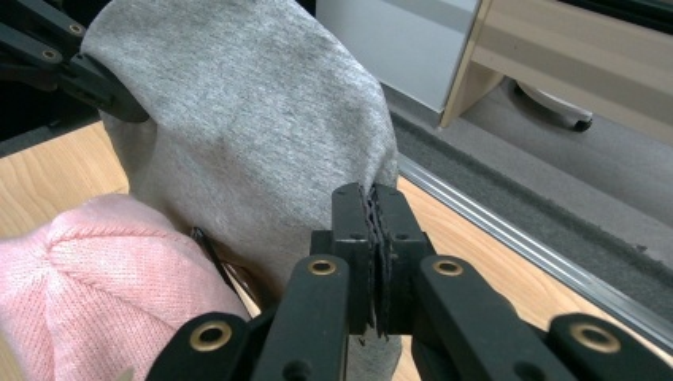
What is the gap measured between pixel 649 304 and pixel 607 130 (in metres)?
0.860

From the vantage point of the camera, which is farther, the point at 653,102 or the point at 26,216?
the point at 653,102

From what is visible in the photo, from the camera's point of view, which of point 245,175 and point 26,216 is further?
point 26,216

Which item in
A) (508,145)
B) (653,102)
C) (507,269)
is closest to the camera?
(507,269)

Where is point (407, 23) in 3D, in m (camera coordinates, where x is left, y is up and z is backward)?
(-0.279, 0.653, -1.342)

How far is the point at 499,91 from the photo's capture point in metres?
1.713

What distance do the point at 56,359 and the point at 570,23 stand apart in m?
1.314

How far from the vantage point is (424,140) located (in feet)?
4.709

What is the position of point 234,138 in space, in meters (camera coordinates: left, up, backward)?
(0.044, 0.022, -0.149)

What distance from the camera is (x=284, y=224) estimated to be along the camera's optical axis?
149 mm

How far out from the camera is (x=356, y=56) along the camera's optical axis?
1.611m

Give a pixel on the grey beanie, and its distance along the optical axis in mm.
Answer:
(254, 135), 146 mm

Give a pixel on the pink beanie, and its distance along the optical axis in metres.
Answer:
(96, 278), 0.127 metres

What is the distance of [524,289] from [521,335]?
1.199 feet

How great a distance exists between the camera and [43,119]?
128.5cm

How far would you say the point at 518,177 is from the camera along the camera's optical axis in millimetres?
1317

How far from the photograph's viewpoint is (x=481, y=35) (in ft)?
3.942

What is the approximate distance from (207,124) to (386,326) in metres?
0.118

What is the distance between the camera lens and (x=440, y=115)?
145.8cm
